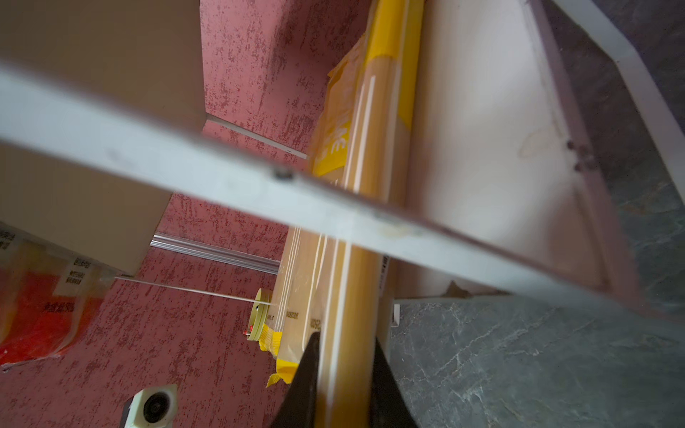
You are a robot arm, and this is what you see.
What's the depth to the spot at pixel x=133, y=249? Reply in plain English. It's about 22.0 cm away.
The spot at pixel x=491, y=350 or the spot at pixel x=179, y=362, farther from camera? Reply in plain English. The spot at pixel x=179, y=362 is more distant.
which one closer to camera, the spot at pixel x=457, y=94 or the spot at pixel x=391, y=383? Reply in plain English. It's the spot at pixel x=391, y=383.
What distance separates the spot at pixel x=558, y=415 from the spot at pixel x=133, y=249? Reply in plain English. roughly 36.4 cm
Given the spot at pixel x=123, y=35 and the spot at pixel x=558, y=415, return the one farther from the camera. Reply in plain English. The spot at pixel x=558, y=415, by depth.
Now find how far the spot at pixel x=491, y=350 is from the spot at pixel x=457, y=94. Reply in plain English. 22.9 cm
